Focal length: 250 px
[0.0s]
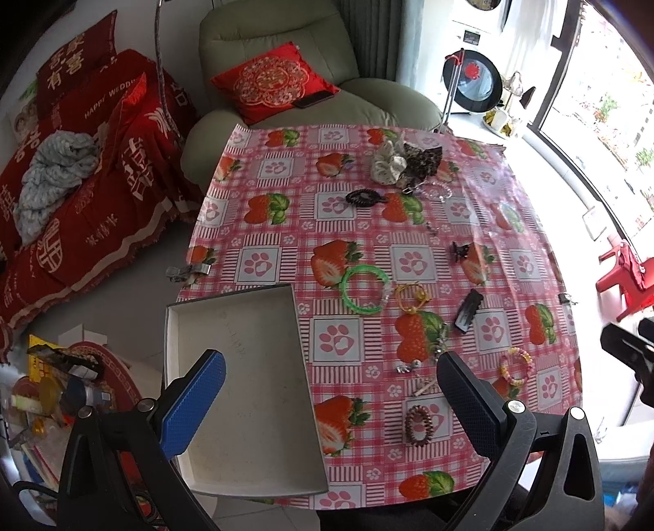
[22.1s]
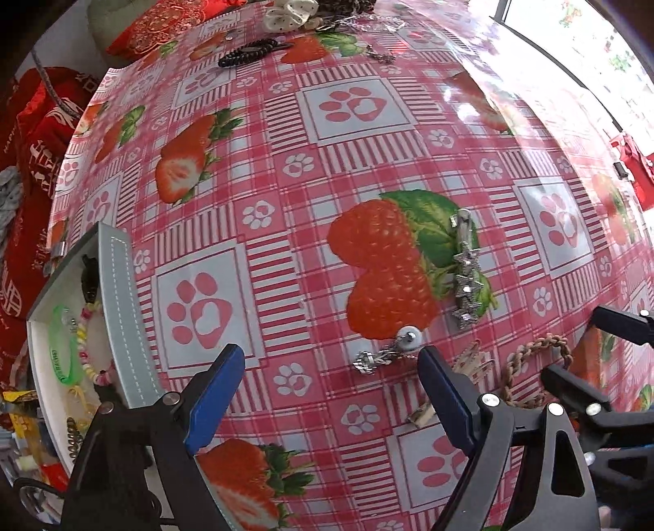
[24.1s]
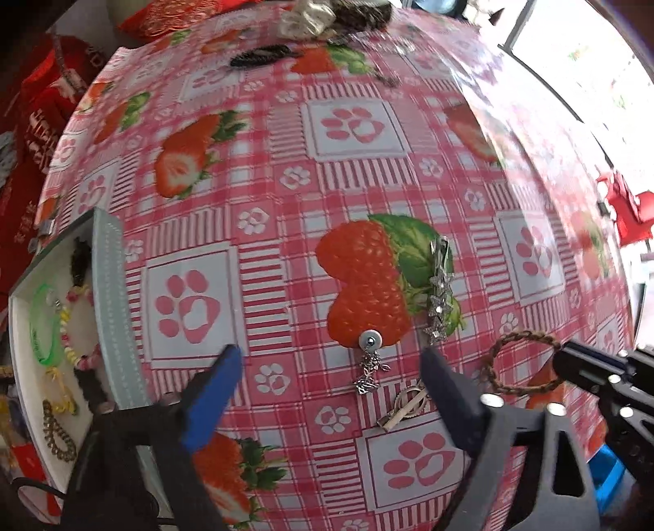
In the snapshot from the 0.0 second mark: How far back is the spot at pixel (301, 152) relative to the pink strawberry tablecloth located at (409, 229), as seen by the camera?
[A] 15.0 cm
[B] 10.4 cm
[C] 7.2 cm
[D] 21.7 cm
[B]
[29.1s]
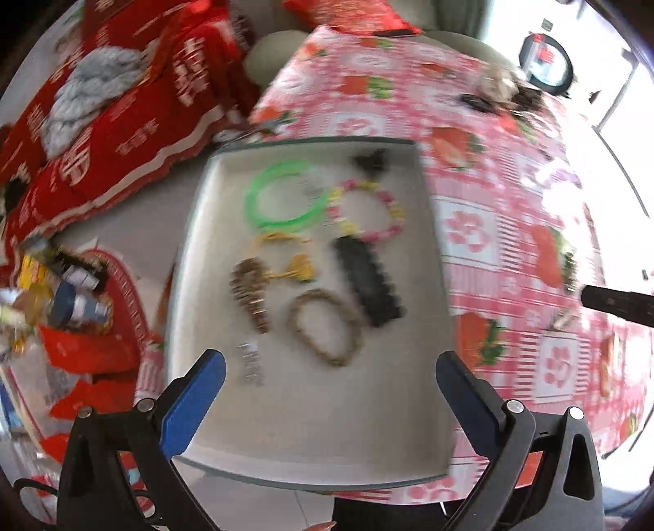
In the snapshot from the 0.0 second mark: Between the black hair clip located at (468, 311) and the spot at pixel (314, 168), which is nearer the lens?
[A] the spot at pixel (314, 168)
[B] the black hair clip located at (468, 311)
[B]
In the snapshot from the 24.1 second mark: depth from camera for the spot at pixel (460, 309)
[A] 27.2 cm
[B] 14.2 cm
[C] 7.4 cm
[B]
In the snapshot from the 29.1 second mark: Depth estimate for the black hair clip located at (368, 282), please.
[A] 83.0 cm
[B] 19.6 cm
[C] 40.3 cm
[B]
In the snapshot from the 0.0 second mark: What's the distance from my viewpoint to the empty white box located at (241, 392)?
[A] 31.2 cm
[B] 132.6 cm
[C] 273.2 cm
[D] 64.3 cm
[A]
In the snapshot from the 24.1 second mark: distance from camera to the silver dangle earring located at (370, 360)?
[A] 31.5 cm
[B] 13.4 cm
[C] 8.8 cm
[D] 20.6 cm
[B]
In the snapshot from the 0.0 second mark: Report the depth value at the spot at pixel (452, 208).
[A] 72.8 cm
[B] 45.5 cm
[B]
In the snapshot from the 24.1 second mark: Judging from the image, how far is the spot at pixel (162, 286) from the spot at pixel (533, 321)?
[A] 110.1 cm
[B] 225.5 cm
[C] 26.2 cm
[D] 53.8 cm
[C]
